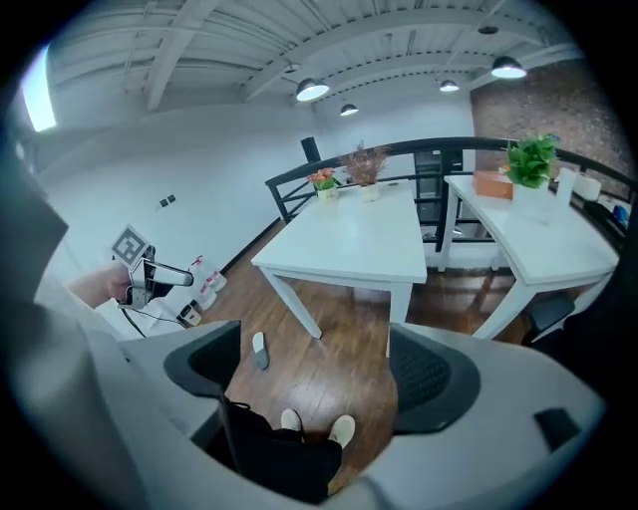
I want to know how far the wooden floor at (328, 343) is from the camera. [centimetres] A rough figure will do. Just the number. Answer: 101
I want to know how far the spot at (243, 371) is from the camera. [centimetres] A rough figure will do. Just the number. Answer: 98
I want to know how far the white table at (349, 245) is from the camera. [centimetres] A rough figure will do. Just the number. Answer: 50
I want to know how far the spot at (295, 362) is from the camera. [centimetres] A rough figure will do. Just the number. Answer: 96
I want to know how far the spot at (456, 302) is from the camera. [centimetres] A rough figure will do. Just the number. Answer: 89
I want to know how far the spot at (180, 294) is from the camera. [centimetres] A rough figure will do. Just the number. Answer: 168
